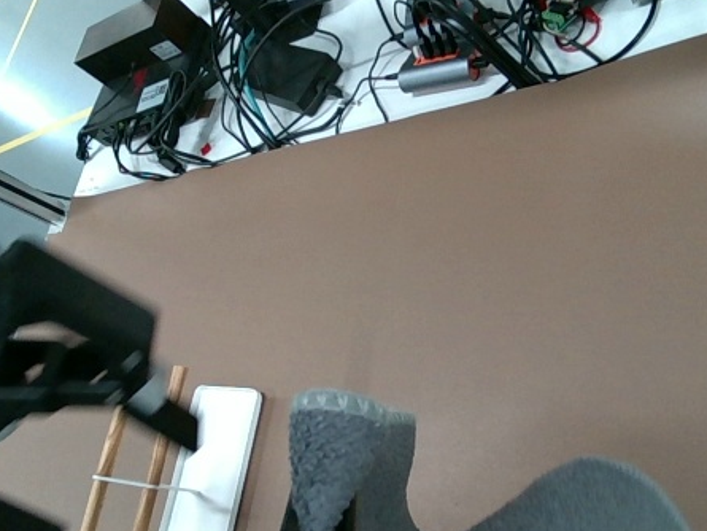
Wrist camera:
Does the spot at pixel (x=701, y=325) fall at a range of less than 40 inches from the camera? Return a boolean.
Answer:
True
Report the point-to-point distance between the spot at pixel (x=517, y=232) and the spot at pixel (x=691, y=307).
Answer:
6.7 inches
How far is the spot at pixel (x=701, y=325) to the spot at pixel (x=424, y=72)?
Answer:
16.6 inches
